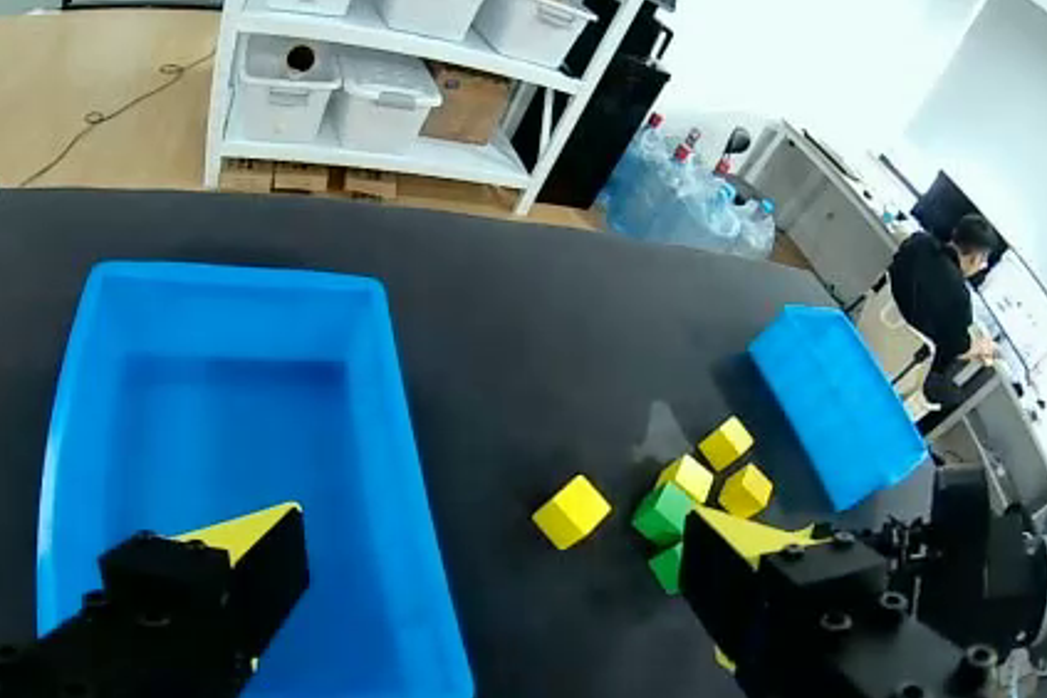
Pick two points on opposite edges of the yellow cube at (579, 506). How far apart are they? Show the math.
Real size ≈ 4.1 cm
Edge pixels: (548, 535), (598, 490)
Size in pixels = √((598 - 548)² + (535 - 490)²) = 67 px
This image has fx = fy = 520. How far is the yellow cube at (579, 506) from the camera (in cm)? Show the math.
Depth = focal length × real size / size in pixels = 520 × 4.1 / 67 = 31.8 cm
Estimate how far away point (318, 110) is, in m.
1.34
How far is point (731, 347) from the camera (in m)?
0.54
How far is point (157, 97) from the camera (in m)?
1.50
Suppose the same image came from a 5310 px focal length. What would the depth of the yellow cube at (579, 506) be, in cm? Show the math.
Depth = focal length × real size / size in pixels = 5310 × 4.1 / 67 = 324.9 cm
